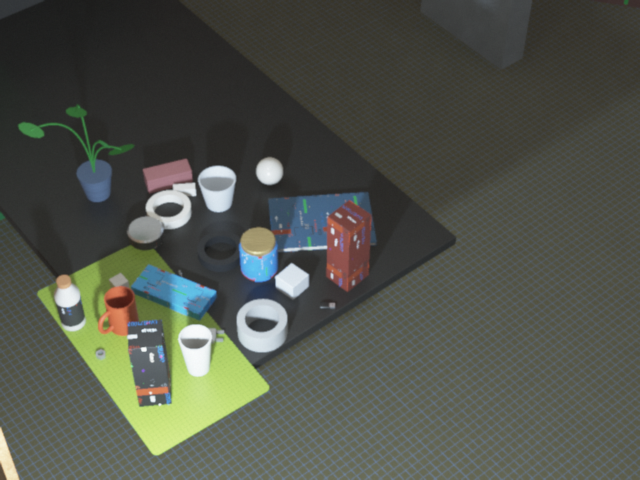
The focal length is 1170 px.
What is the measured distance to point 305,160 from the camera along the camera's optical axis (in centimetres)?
297.4

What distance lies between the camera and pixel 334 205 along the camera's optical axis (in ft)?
9.359

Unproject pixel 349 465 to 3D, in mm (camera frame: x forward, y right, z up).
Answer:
(3190, 80, -614)

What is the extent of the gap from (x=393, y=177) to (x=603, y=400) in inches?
41.65

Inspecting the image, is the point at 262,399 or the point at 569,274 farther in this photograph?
the point at 569,274

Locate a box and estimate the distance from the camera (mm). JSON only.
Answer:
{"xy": [348, 245], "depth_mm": 2567}

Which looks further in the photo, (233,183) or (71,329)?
(233,183)

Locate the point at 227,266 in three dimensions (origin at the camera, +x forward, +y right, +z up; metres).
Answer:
(2.715, -0.214, -0.061)

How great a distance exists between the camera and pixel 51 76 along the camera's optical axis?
3.191 metres

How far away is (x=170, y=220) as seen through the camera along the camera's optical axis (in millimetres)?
2800

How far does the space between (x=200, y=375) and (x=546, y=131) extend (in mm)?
2002

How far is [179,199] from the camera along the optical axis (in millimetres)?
2857

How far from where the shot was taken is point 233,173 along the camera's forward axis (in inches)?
111.29

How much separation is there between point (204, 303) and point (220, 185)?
372 mm

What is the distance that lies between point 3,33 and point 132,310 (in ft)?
3.830

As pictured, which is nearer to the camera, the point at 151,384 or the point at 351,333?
the point at 151,384

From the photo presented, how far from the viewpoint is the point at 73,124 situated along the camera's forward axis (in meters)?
3.062

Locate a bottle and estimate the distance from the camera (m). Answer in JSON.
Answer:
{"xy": [69, 304], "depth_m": 2.538}

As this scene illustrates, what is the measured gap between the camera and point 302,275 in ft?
8.727
